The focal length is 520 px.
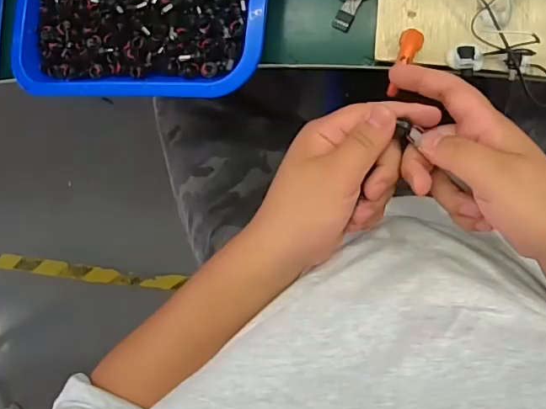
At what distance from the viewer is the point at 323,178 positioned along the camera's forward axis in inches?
13.34

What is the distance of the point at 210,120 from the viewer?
61.5 centimetres

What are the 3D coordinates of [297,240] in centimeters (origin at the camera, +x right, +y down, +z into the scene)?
(1.6, 2.4, 34.7)

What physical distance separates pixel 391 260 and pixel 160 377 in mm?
197

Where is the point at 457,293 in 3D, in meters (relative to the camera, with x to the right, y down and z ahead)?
(0.114, 0.056, 0.305)

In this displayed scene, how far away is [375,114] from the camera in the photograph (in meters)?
0.33

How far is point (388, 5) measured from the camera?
358 millimetres

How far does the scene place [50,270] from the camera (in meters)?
1.40

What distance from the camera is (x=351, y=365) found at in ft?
0.89

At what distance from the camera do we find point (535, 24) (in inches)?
13.20

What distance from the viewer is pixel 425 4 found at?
0.35 m

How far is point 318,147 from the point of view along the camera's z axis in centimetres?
34.4

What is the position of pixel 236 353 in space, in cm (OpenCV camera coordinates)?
(-2.4, 8.9, 30.2)
